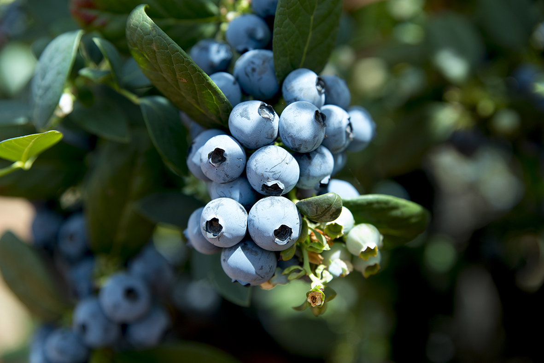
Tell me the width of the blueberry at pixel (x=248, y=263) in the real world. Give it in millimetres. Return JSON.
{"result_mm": 15}
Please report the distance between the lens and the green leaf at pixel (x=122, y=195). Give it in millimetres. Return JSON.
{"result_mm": 204}
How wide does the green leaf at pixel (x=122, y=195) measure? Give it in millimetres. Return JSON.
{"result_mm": 26}
